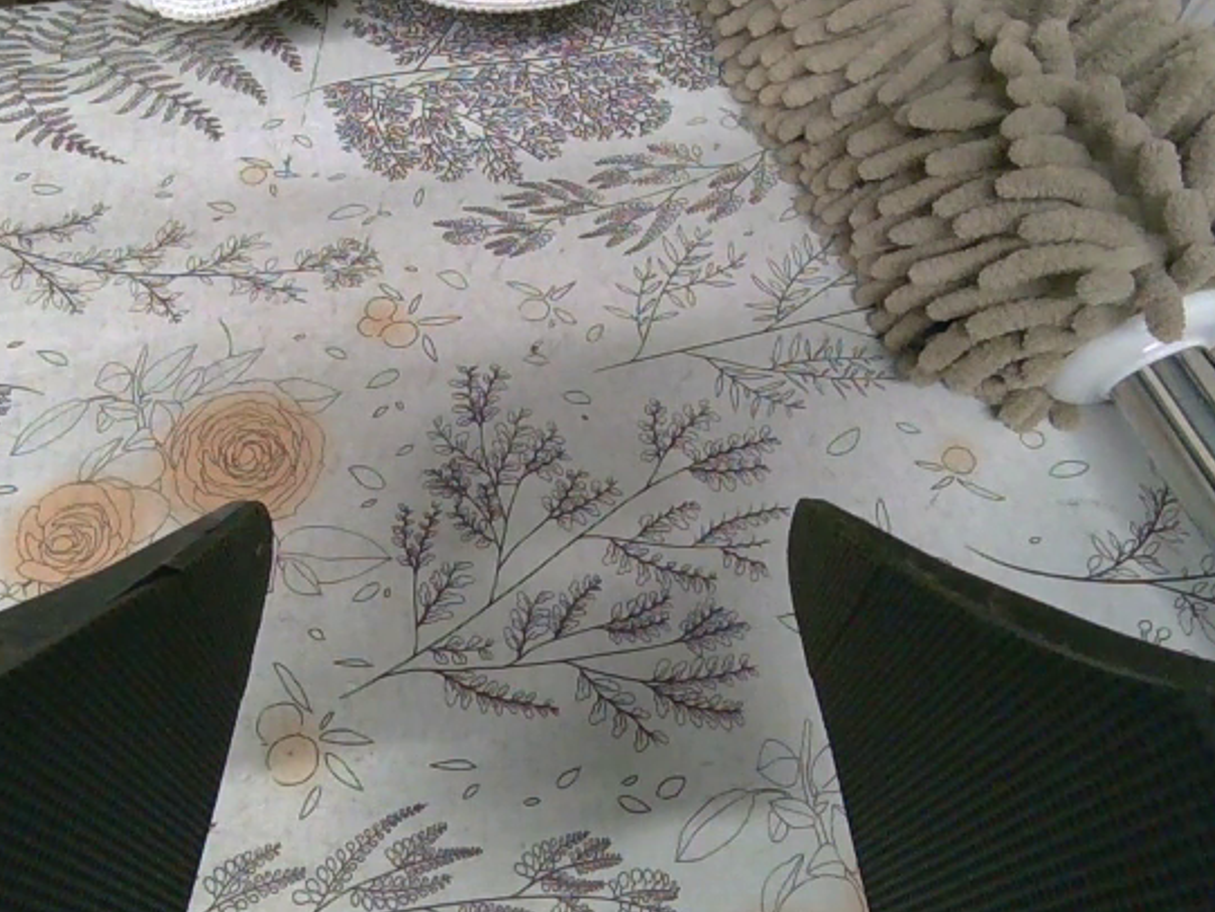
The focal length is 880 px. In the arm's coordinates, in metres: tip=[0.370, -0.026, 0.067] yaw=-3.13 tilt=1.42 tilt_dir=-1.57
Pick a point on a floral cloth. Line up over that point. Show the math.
Floral cloth: pixel (468, 293)
Going straight down, the gripper lands at: (520, 602)
Error right in the image ≈ -0.014 m
Error up in the image ≈ 0.081 m
Image right, in the arm's axes = (cos(yaw), sin(yaw)) = (cos(-3.13), sin(-3.13)) = (-1.000, -0.012)
Image up, in the arm's axes = (-sin(yaw), cos(yaw)) = (0.012, -1.000)
Move = error right × image right + error up × image up = -0.014 × (-1.000, -0.012) + 0.081 × (0.012, -1.000) = (0.015, -0.081) m
Target = tip + move = (0.370, -0.026) + (0.015, -0.081) = (0.385, -0.107) m
Length of the move = √(0.015² + (-0.081)²) = 0.082 m
Lined up to begin with (within 0.02 m)? 0.082 ≥ 0.02, so no
